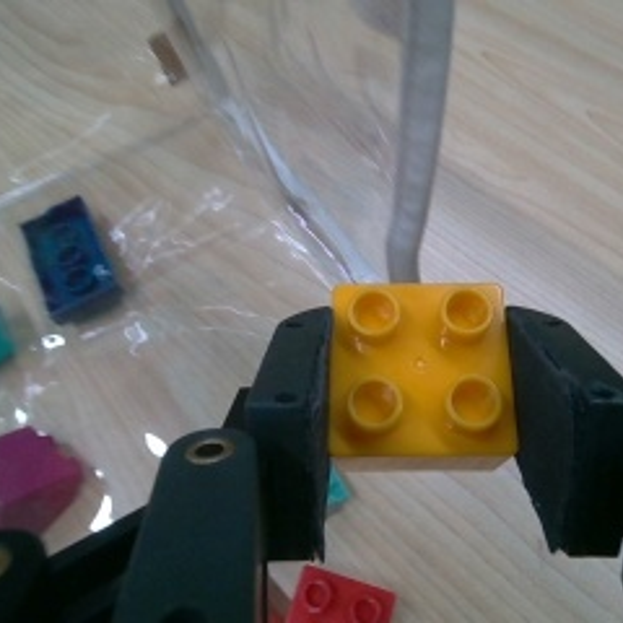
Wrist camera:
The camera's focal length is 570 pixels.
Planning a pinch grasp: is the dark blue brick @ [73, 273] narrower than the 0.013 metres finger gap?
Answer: No
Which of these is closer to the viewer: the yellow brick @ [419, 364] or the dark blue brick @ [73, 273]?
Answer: The yellow brick
